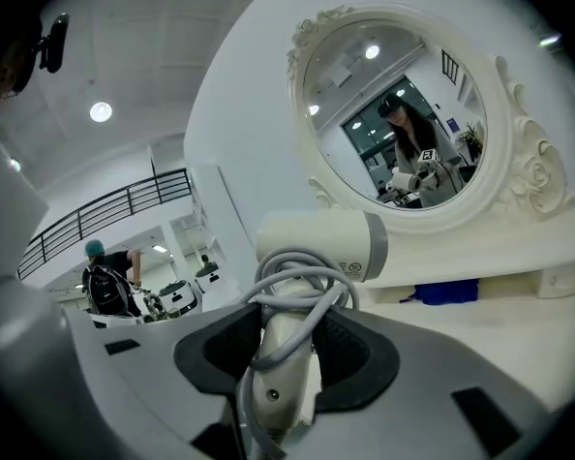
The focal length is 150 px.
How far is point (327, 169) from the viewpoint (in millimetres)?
427

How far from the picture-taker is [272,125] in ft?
1.780

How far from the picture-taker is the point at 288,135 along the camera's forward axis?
1.632 feet

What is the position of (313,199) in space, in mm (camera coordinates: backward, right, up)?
(-544, 97, 114)

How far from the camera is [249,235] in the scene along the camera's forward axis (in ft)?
3.915

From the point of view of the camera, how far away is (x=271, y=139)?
58.1 centimetres

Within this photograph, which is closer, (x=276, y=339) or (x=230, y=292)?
(x=276, y=339)

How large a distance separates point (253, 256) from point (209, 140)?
1.159 meters

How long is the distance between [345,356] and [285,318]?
48mm

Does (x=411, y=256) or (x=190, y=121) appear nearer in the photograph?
(x=411, y=256)

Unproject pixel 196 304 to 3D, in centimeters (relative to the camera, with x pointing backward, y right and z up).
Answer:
(-200.3, -149.2, -121.3)

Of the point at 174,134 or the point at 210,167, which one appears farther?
the point at 174,134

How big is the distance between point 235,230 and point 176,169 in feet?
12.154

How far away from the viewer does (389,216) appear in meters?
0.327

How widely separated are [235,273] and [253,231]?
367mm

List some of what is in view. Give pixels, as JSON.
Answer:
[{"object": "cream dressing table", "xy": [499, 325]}, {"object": "white hair dryer", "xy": [319, 242]}]

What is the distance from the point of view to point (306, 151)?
463 millimetres

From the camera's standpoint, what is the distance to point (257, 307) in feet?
0.318
